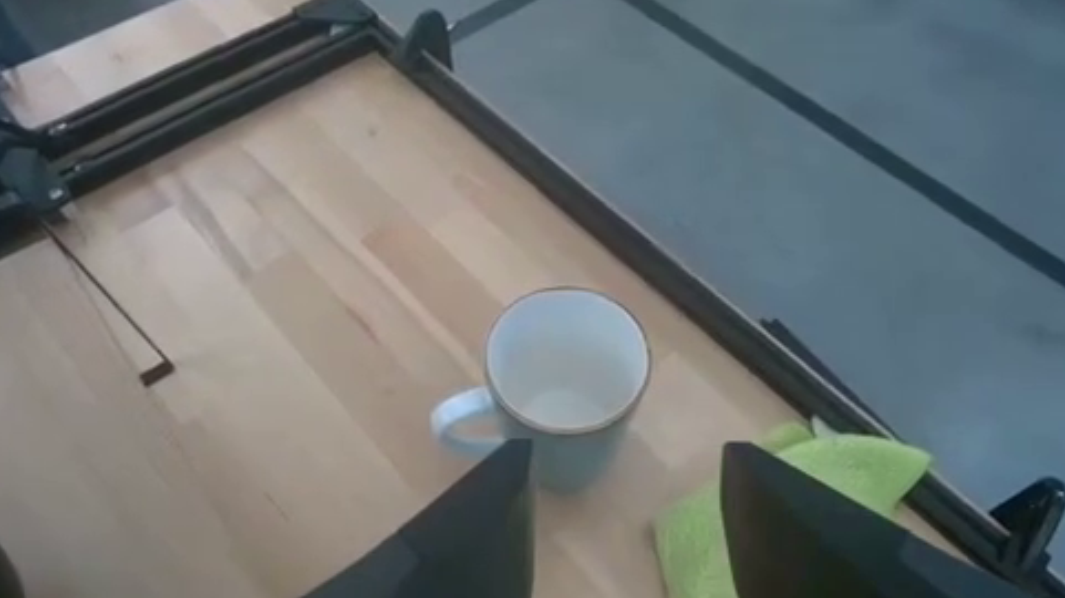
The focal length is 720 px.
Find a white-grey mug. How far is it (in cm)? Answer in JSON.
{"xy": [567, 346], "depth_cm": 40.8}
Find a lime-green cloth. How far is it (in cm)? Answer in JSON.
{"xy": [869, 468], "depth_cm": 46.9}
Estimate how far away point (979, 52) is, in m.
2.126
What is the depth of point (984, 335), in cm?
159.8
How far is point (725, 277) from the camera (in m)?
1.655
